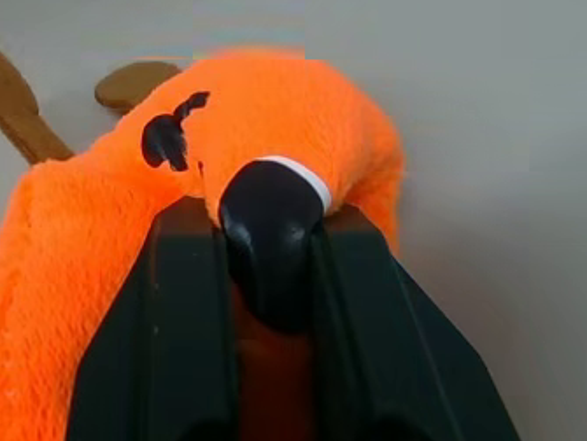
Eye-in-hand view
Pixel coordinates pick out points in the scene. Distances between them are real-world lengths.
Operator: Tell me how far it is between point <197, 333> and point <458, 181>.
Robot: 7.5 cm
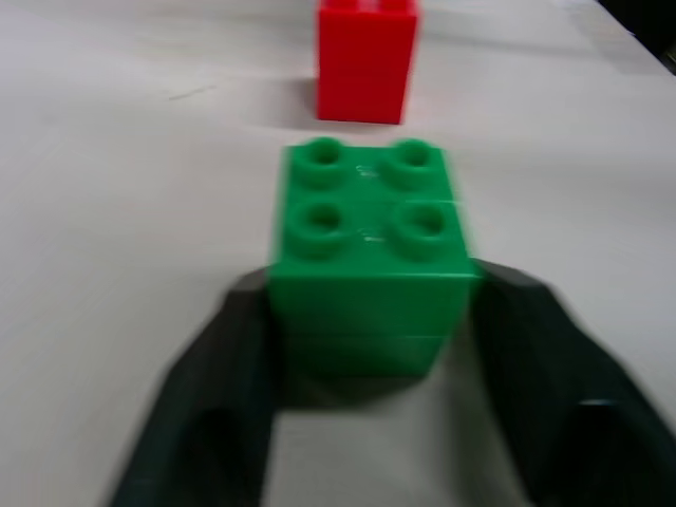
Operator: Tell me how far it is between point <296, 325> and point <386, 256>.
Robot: 2.2 cm
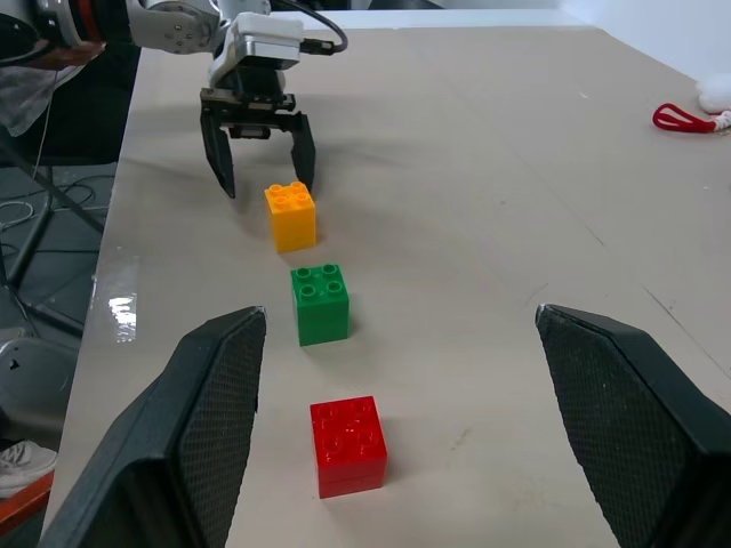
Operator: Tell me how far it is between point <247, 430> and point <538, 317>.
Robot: 7.0 cm
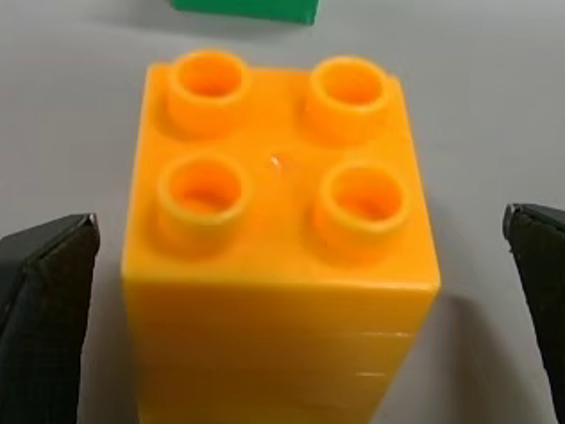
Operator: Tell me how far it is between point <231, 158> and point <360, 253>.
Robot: 1.7 cm
